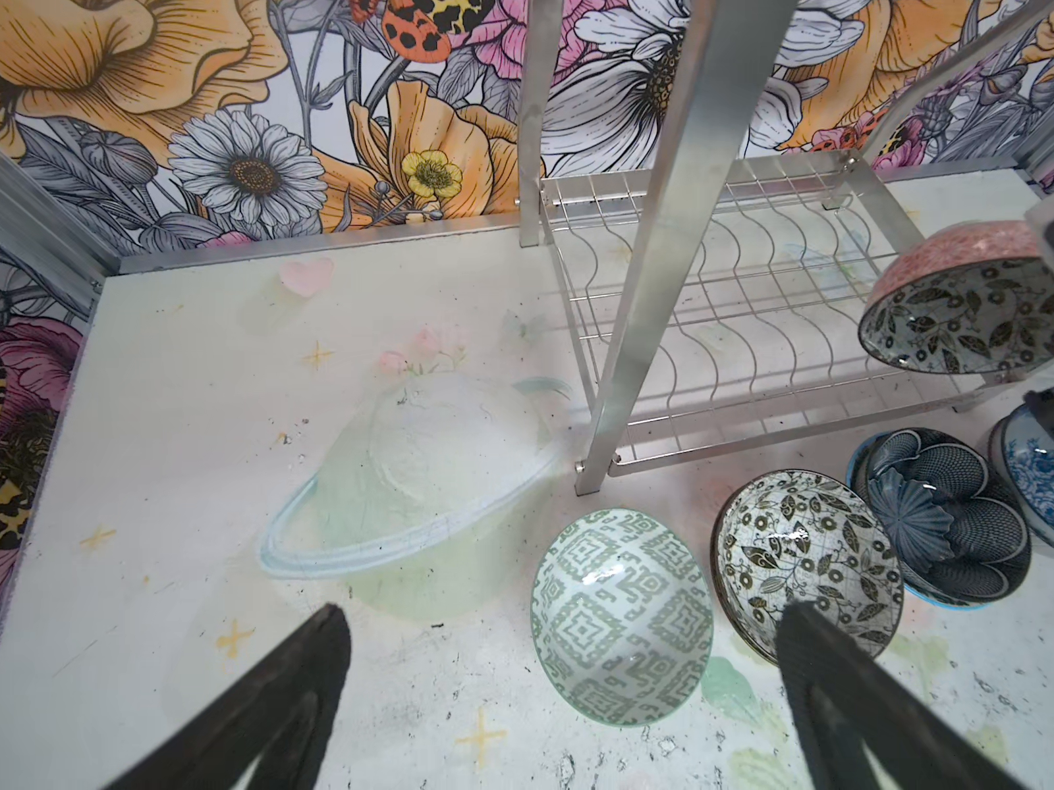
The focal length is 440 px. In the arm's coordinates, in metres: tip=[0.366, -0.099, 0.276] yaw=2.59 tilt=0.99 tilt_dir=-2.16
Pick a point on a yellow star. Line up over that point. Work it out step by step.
Yellow star: at (479, 736)
Going straight down, the gripper lands at: (546, 651)
Error right in the picture ≈ -0.043 m
Error up in the picture ≈ -0.045 m
Picture right, in the arm's axes = (cos(yaw), sin(yaw)) = (cos(2.59), sin(2.59)) = (-0.852, 0.524)
Picture up, in the arm's axes = (-sin(yaw), cos(yaw)) = (-0.524, -0.852)
Move = error right · picture right + error up · picture up = -0.043 · (-0.852, 0.524) + (-0.045) · (-0.524, -0.852) = (0.060, 0.016) m
New position = tip + move = (0.366, -0.099) + (0.060, 0.016) = (0.426, -0.083) m
Distance to move = √(0.060² + 0.016²) = 0.062 m
Lined up before the move (within 0.02 m)? 0.062 ≥ 0.02, so no
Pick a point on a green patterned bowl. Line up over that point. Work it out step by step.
Green patterned bowl: at (620, 599)
Going straight down, the gripper lands at: (546, 651)
Error right in the picture ≈ 0.056 m
Error up in the picture ≈ 0.032 m
Picture right, in the arm's axes = (cos(yaw), sin(yaw)) = (cos(2.59), sin(2.59)) = (-0.852, 0.524)
Picture up, in the arm's axes = (-sin(yaw), cos(yaw)) = (-0.524, -0.852)
Move = error right · picture right + error up · picture up = 0.056 · (-0.852, 0.524) + 0.032 · (-0.524, -0.852) = (-0.064, 0.002) m
New position = tip + move = (0.366, -0.099) + (-0.064, 0.002) = (0.302, -0.097) m
Distance to move = √((-0.064)² + 0.002²) = 0.064 m
Lined up before the move (within 0.02 m)? 0.064 ≥ 0.02, so no
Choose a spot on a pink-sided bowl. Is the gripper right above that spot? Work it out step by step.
Pink-sided bowl: at (967, 305)
Going straight down, the gripper lands at: (546, 651)
Error right in the picture ≈ 0.284 m
Error up in the picture ≈ 0.188 m
Picture right, in the arm's axes = (cos(yaw), sin(yaw)) = (cos(2.59), sin(2.59)) = (-0.852, 0.524)
Picture up, in the arm's axes = (-sin(yaw), cos(yaw)) = (-0.524, -0.852)
Move = error right · picture right + error up · picture up = 0.284 · (-0.852, 0.524) + 0.188 · (-0.524, -0.852) = (-0.340, -0.011) m
New position = tip + move = (0.366, -0.099) + (-0.340, -0.011) = (0.026, -0.110) m
Distance to move = √((-0.340)² + (-0.011)²) = 0.340 m
Lined up (within 0.02 m)? 0.340 ≥ 0.02, so no
